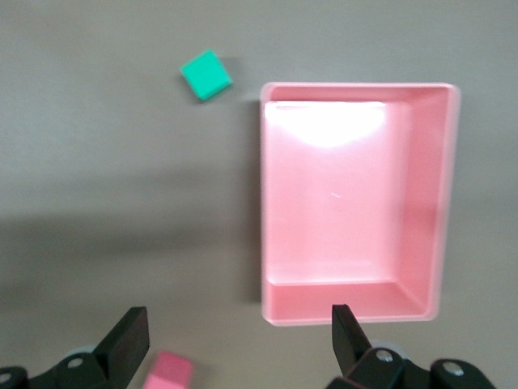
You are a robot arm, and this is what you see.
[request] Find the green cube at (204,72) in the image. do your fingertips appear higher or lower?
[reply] Lower
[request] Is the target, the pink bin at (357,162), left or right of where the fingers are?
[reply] Right
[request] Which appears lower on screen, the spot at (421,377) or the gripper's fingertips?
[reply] The spot at (421,377)
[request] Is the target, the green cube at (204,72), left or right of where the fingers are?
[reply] Left
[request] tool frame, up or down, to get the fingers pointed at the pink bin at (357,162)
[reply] Up
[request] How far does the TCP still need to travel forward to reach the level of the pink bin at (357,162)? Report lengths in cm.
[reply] 34.5 centimeters
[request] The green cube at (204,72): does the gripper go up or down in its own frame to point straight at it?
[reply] Up
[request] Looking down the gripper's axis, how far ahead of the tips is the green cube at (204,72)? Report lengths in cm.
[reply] 27.8 centimeters
